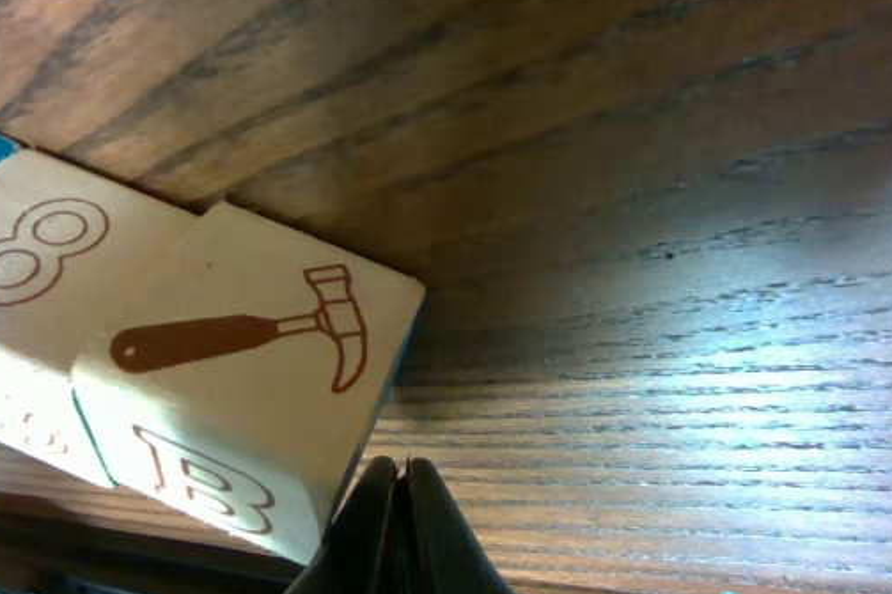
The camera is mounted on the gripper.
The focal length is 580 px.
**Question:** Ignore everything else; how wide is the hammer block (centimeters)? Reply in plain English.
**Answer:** Width-wise, the hammer block comes in at 3.2 cm.

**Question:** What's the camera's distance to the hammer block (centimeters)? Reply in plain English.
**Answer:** The camera sees the hammer block at a depth of 6.7 cm.

